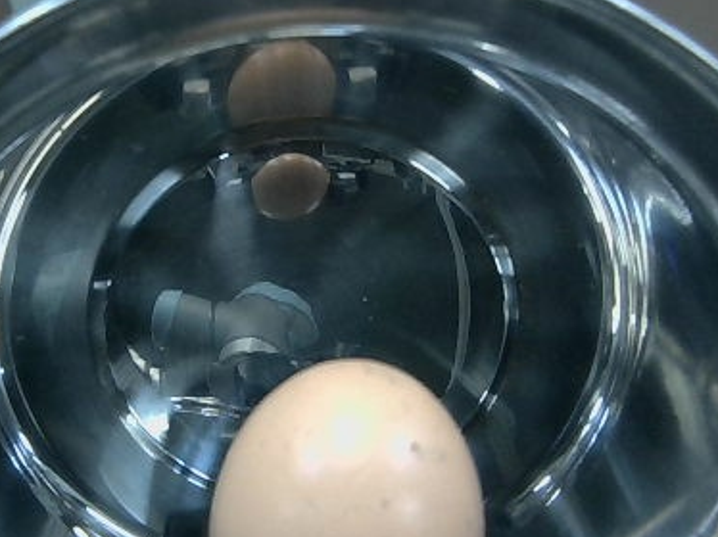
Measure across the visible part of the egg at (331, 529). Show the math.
True size ≈ 4.1 cm
Edges: (210, 529), (482, 529)
Apparent size = 482 - 210 = 272 px
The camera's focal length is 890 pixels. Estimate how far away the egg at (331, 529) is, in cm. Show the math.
Distance from the camera = focal length × true size / apparent size = 890 × 4.1 / 272 = 13.4 cm
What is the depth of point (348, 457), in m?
0.126
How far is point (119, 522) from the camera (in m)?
0.285
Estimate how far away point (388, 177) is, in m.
0.270
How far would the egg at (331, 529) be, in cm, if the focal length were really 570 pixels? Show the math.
Distance from the camera = focal length × true size / apparent size = 570 × 4.1 / 272 = 8.6 cm
